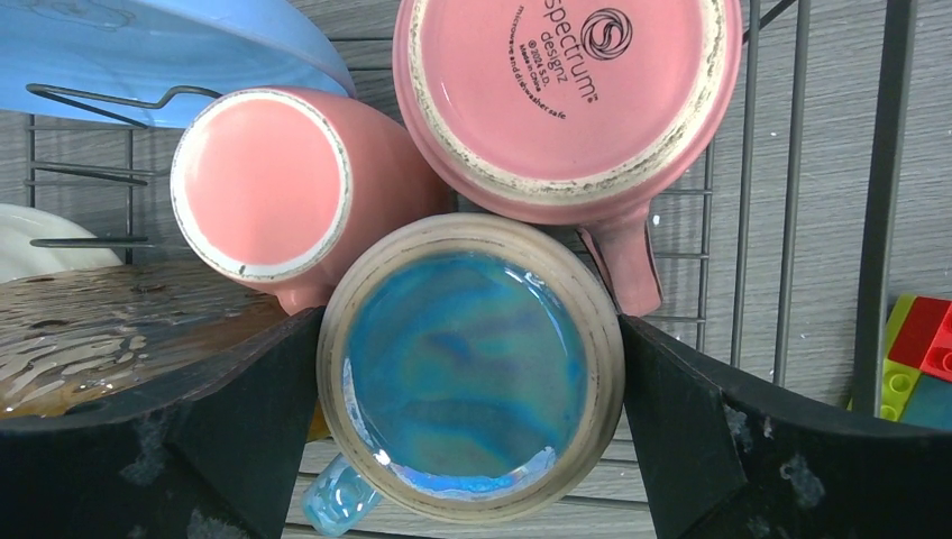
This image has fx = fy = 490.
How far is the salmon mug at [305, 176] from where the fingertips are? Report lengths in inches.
About 2.6 in.
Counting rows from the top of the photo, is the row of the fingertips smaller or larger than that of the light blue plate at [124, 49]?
Larger.
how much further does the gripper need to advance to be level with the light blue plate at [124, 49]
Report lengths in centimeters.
About 11.8 cm.
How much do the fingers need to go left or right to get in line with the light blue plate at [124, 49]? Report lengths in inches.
Left by 5.8 in.
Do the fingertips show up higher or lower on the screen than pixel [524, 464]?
Higher.
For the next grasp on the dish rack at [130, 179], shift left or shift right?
Left.
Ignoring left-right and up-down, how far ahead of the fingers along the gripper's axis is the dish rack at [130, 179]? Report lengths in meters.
About 0.135 m.
